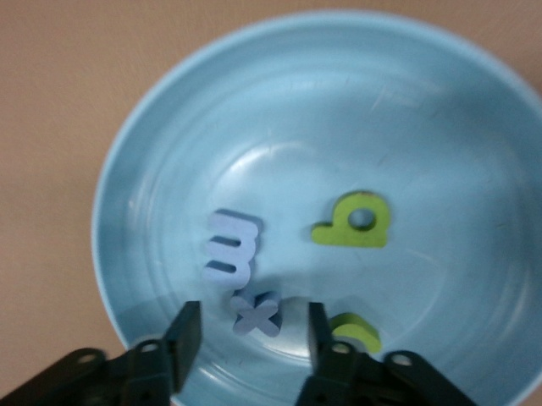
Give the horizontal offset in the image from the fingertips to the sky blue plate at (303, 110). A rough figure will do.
2 cm right
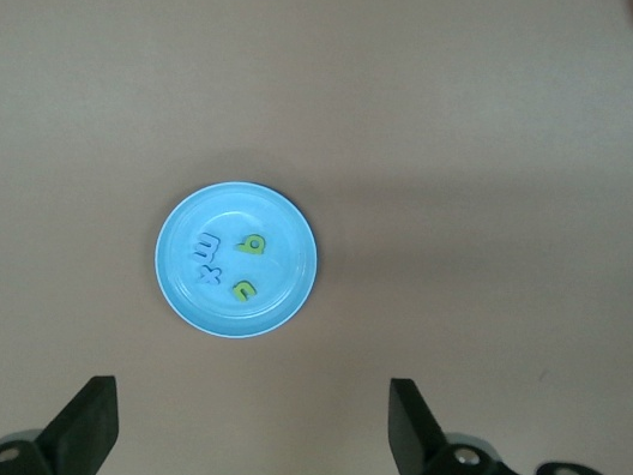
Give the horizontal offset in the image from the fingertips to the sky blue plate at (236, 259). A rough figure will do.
5 cm left
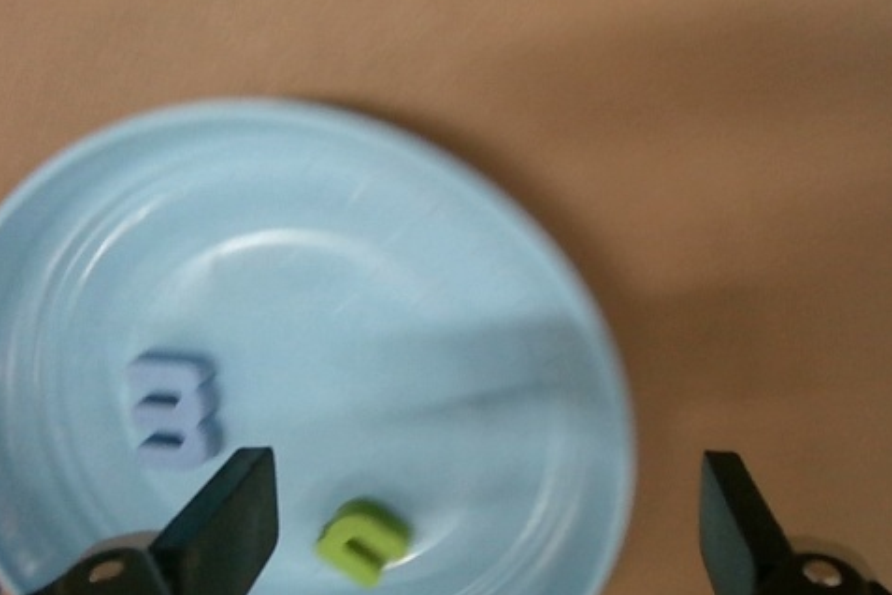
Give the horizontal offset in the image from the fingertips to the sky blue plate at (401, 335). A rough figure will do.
3 cm left
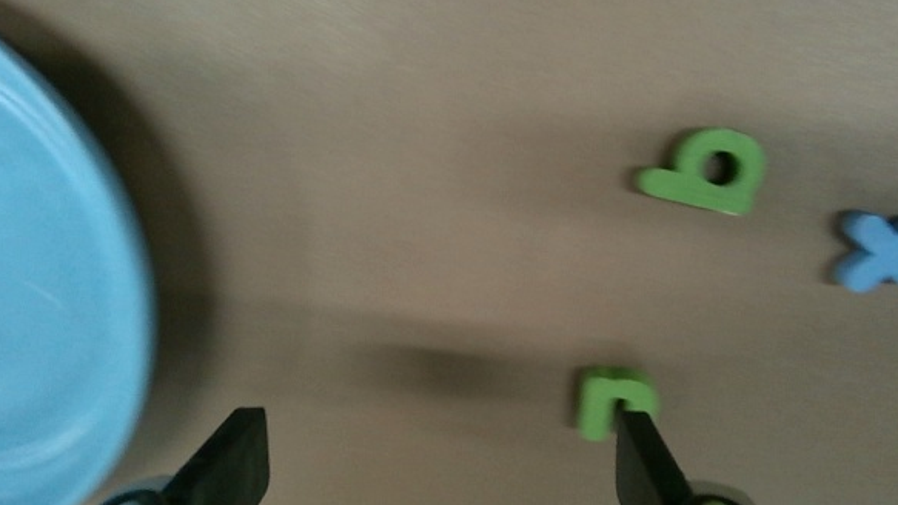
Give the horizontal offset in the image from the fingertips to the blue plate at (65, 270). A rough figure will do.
13 cm left
